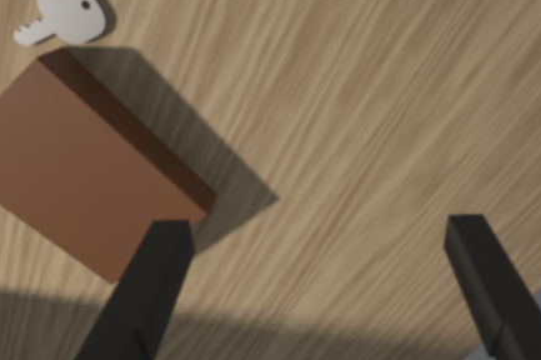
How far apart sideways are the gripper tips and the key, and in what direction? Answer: 0.112 m to the left
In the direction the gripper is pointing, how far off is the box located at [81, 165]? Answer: Roughly 0.092 m
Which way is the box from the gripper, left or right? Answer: Left
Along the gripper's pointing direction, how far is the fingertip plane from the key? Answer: Roughly 0.113 m
